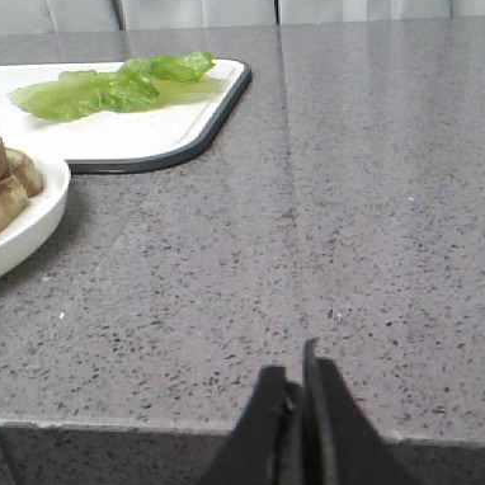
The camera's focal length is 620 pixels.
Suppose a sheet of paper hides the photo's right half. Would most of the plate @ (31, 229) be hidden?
no
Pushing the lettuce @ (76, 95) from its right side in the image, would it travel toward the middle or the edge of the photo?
the edge
